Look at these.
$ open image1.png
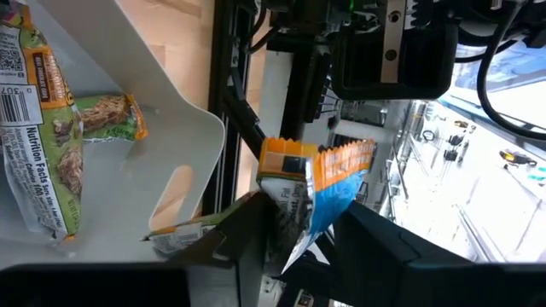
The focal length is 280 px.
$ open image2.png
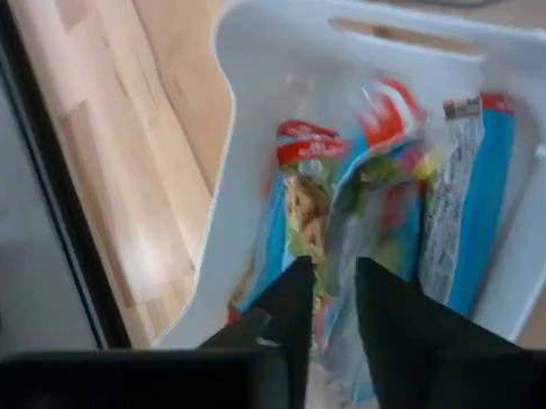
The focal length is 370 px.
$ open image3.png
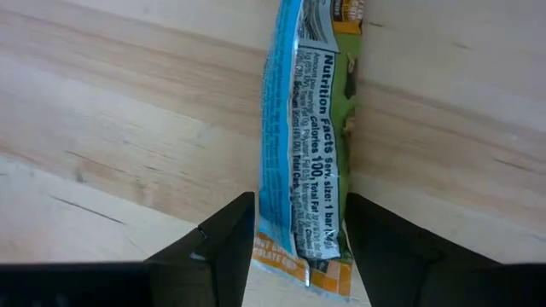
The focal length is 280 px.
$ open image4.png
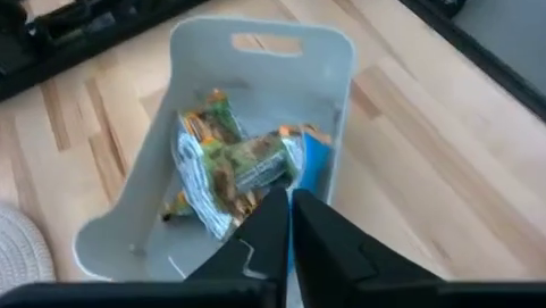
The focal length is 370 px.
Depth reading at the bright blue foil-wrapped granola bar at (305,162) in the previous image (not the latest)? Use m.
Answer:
0.083 metres.
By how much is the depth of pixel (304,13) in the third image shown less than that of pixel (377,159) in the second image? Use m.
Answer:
0.094 metres.
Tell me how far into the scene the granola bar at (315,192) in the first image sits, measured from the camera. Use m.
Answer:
0.082 metres.
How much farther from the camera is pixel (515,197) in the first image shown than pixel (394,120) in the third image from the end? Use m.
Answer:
2.982 metres.
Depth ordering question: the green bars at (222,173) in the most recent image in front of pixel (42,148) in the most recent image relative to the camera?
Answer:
Yep.
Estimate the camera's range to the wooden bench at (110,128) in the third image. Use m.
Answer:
0.112 metres.
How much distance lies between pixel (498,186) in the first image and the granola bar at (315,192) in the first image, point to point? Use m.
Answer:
4.312 metres.
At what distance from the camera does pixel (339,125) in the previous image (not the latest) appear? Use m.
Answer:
0.087 metres.
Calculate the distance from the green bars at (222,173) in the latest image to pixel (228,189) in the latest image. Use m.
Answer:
0.013 metres.
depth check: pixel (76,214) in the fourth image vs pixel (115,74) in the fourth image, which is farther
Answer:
Pixel (115,74) in the fourth image.
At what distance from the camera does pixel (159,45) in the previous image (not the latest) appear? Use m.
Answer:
0.103 metres.
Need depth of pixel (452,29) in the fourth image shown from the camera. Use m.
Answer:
0.345 metres.
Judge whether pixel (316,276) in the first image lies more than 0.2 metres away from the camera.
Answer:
Yep.
